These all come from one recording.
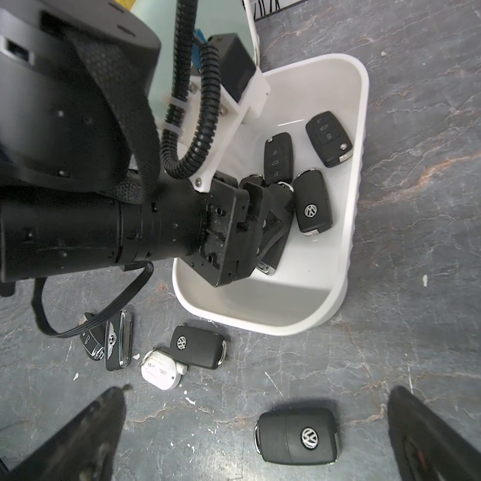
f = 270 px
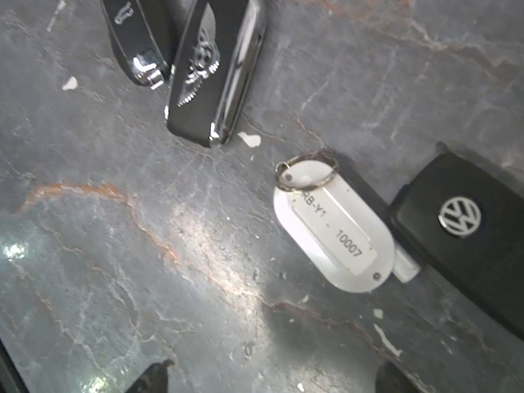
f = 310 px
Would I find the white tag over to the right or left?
right
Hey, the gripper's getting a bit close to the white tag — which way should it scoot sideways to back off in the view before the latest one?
right
